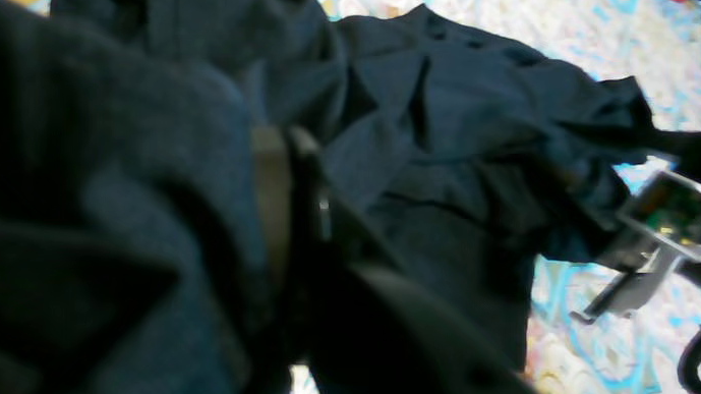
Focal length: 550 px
Input: Next, the distance between the surface at column 642, row 75 and the surface at column 318, row 51. (Unit: m)
Output: I'd say 0.501 m.
Input: What's the straight distance from the surface at column 529, row 145 over to the surface at column 384, row 22 (m)?
Output: Straight line: 0.123 m.
Input: Identify whichever of the surface at column 372, row 143 and the surface at column 384, row 22 lies farther from the camera.
Output: The surface at column 384, row 22, I'd say.
Input: Estimate depth: the surface at column 650, row 3. (Unit: m)
Output: Its depth is about 0.775 m.
Input: From this vantage point, how far off is the surface at column 318, row 51 (m)?
Output: It's about 0.303 m away.
Input: Say which is more distant from the camera: the surface at column 529, row 145 or the surface at column 642, row 75.
Output: The surface at column 642, row 75 is deeper.
